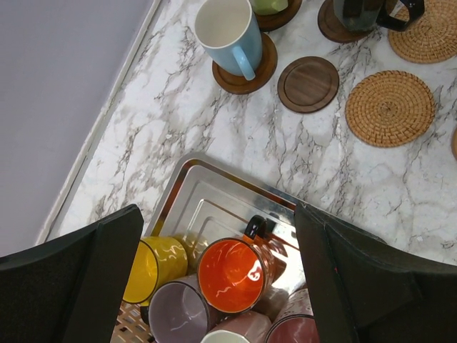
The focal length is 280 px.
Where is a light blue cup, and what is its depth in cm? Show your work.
Pixel: (227, 31)
Edge pixels: (198, 40), (260, 40)
Size in pixels = 260 - 198 = 62 px
Actual size ~ 8.6 cm
Depth = focal length * actual size / size in pixels = 280 * 8.6 / 62 = 38.8 cm
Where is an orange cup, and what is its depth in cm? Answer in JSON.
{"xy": [237, 267], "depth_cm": 41.1}
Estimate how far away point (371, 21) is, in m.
0.346
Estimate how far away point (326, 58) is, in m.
0.419
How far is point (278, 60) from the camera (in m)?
0.446
